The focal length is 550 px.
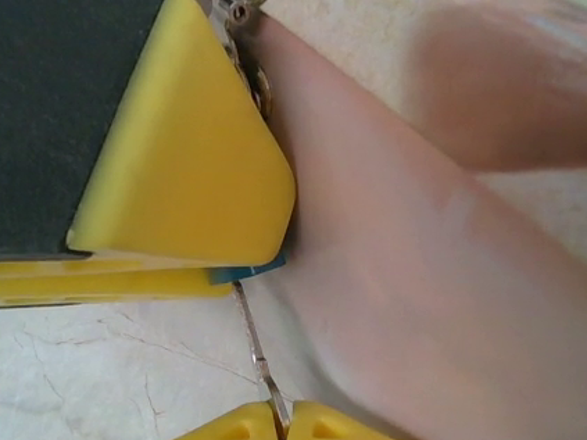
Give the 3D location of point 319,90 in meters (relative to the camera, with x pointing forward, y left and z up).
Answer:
(0.074, -0.003, 0.017)

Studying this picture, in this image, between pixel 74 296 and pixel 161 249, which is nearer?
pixel 161 249

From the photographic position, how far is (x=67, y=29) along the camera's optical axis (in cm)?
5.8

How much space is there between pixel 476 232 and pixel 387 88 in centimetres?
1.8

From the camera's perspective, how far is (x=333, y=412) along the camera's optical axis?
8.6 centimetres

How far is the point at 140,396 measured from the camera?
194 mm

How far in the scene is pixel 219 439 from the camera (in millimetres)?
78

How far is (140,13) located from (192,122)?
1.4 cm

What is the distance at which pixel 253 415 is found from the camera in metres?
0.084

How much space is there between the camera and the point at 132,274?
0.094m

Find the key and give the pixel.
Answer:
(257, 360)

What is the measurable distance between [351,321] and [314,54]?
39mm

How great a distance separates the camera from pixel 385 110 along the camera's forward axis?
6.5cm

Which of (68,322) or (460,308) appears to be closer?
(460,308)

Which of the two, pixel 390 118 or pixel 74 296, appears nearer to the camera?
pixel 390 118

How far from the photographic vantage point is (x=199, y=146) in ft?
0.222

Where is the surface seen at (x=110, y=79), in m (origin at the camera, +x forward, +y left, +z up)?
(0.060, 0.020, 0.015)

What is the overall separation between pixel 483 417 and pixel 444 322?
12mm
